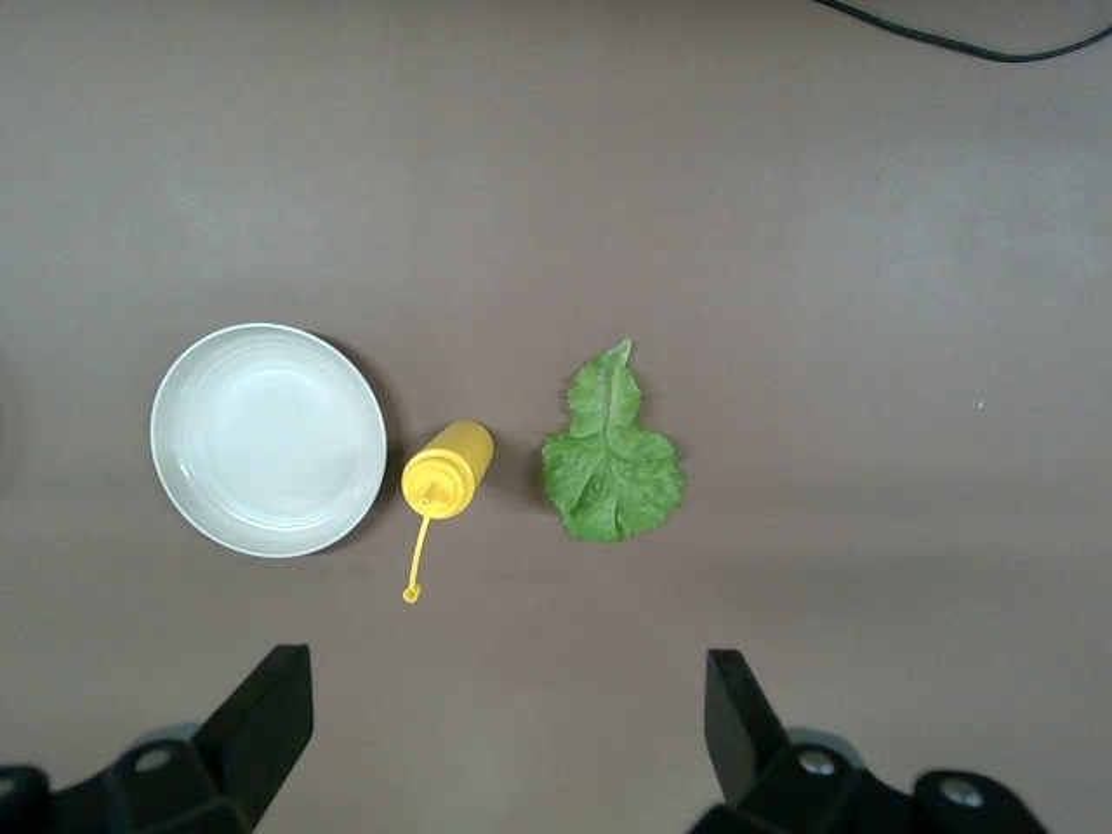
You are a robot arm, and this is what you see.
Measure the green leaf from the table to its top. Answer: around 22 millimetres
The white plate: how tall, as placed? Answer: around 20 millimetres
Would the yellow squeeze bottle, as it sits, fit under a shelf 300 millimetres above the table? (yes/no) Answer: yes
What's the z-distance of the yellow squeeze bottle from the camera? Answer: around 427 millimetres
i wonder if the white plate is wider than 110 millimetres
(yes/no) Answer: yes
